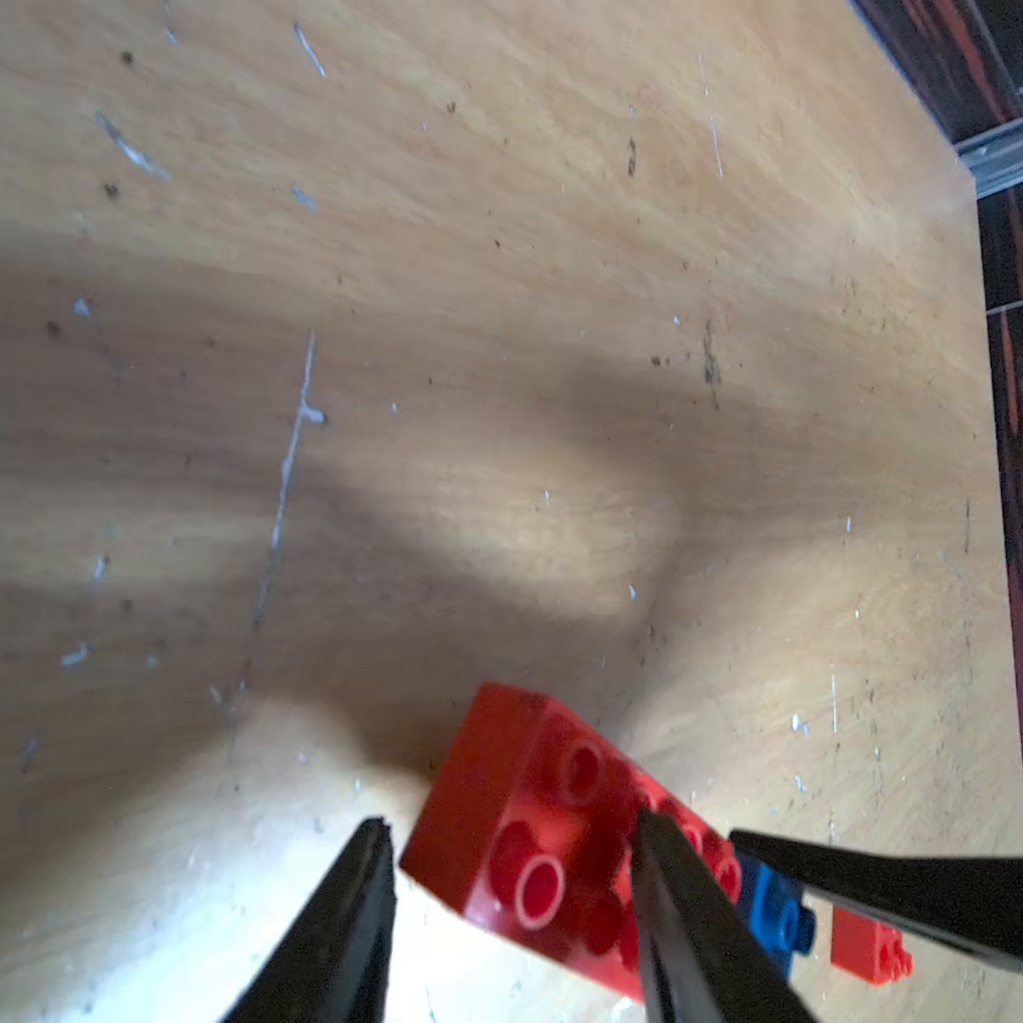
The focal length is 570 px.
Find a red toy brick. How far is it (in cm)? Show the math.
Location: (867, 946)
Edge pixels: (832, 936), (912, 967)
Apparent span = sqrt((912 - 832)^2 + (967 - 936)^2) = 86 px
Actual span ≈ 3.8 cm
Depth = focal length * actual span / apparent span = 570 * 3.8 / 86 = 25.2 cm
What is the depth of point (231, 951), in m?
0.112
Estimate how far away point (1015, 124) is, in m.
0.531
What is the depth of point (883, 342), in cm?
36.5
